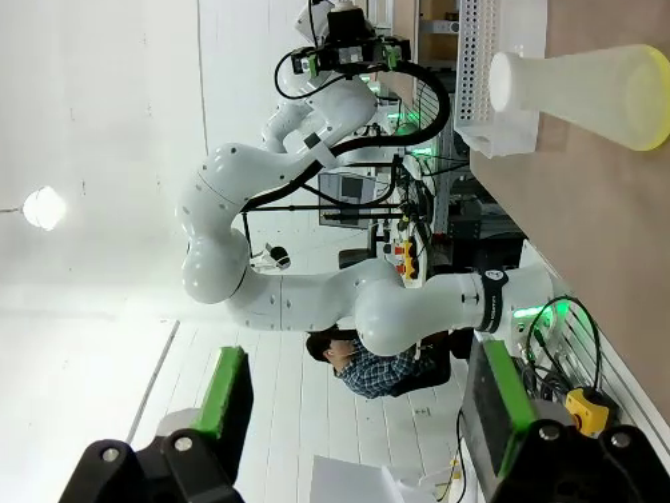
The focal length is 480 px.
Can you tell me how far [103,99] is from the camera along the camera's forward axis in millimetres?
4282

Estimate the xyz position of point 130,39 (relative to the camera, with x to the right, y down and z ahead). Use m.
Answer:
(-1.987, -2.026, 4.050)

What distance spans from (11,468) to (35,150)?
3411 millimetres

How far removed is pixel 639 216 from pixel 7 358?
4.240 metres

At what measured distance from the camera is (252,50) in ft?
13.861

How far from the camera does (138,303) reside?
4.117 m

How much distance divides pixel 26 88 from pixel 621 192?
5.317 meters

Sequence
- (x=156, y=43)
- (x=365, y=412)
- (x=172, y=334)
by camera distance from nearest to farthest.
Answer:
1. (x=365, y=412)
2. (x=172, y=334)
3. (x=156, y=43)

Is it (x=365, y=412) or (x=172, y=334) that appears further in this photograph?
(x=172, y=334)

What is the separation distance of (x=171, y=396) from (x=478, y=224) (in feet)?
7.683

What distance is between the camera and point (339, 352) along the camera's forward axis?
104.23 inches

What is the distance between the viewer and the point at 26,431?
8.678 ft

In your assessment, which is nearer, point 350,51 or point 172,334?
point 350,51

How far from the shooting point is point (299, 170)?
2.680ft

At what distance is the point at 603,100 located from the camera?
1.230 feet

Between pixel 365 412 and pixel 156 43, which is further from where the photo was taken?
pixel 156 43

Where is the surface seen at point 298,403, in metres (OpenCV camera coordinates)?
(-0.248, 1.025, 3.136)

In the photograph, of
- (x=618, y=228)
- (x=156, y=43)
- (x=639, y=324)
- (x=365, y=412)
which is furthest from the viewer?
(x=156, y=43)

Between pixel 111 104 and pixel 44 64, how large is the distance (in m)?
0.883

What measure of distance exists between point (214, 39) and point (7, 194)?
292.0 centimetres

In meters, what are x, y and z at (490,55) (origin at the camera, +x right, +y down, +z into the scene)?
(0.278, -0.350, 0.783)

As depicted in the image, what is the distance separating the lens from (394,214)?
2508 mm

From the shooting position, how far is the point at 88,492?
82 millimetres
